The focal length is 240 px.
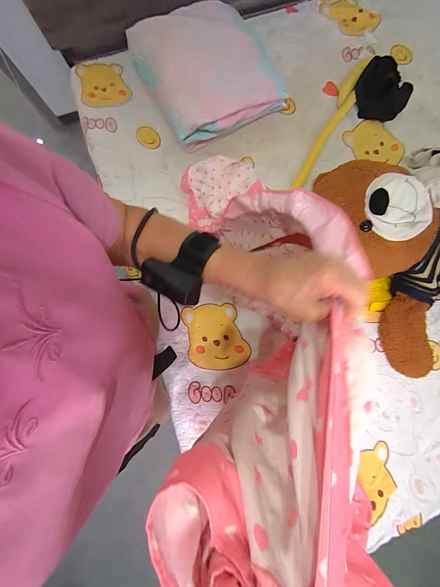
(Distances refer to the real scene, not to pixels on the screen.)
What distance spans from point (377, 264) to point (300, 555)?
0.74m

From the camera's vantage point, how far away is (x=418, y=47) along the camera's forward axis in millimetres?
917

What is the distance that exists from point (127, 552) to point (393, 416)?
0.81m

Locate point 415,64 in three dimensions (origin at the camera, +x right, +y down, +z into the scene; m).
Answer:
(0.848, -0.992, 0.961)

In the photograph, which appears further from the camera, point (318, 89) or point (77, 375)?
point (318, 89)

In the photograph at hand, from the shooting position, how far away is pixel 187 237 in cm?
27.7

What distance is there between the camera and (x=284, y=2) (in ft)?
3.41

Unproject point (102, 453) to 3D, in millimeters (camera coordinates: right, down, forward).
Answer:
(-118, 161, 261)

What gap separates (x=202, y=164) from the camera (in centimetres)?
85.8

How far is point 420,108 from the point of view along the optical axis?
888 millimetres

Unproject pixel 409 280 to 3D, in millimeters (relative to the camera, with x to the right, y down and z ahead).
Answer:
(610, -46, 753)

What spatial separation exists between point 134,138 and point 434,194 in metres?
1.07

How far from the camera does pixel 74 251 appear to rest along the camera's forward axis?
0.20 meters

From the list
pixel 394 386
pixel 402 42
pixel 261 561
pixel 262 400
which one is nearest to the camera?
pixel 261 561

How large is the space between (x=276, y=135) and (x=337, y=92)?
0.32 m

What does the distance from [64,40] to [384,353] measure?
5.695 ft

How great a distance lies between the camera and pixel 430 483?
0.76m

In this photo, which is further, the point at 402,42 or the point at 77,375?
the point at 402,42

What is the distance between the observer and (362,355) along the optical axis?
22.5cm

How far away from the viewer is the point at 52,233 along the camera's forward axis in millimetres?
185

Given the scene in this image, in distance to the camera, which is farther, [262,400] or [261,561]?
[262,400]

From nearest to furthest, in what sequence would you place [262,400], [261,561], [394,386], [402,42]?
[261,561]
[262,400]
[394,386]
[402,42]

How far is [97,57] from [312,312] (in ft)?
4.68
